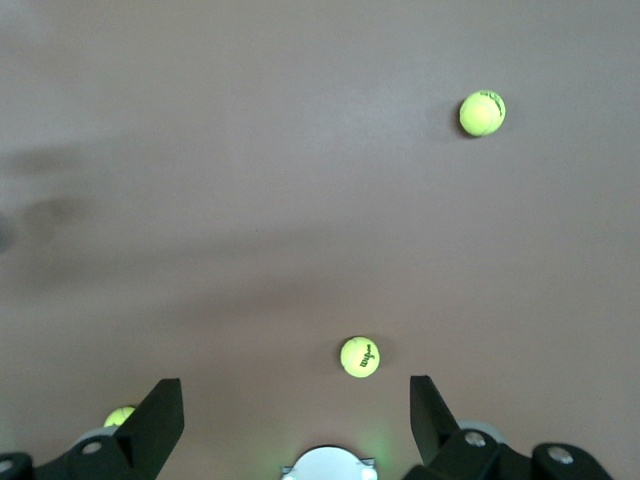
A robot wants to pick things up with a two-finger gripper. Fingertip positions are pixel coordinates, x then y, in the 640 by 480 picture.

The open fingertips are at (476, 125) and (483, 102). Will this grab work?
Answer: No

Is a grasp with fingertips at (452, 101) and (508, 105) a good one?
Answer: Yes

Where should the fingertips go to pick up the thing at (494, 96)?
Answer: [[473, 87], [485, 141]]

